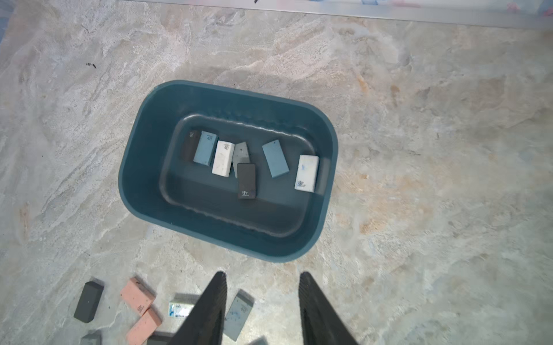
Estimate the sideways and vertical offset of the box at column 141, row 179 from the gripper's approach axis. left by 16.5 centimeters / down by 3.5 centimeters
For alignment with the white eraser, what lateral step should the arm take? right by 5.3 centimeters
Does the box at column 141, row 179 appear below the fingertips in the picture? no
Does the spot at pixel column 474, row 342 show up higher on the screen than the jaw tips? no
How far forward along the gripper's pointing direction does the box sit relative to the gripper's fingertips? 16.3 centimeters
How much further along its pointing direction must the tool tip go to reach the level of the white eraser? 16.5 centimeters
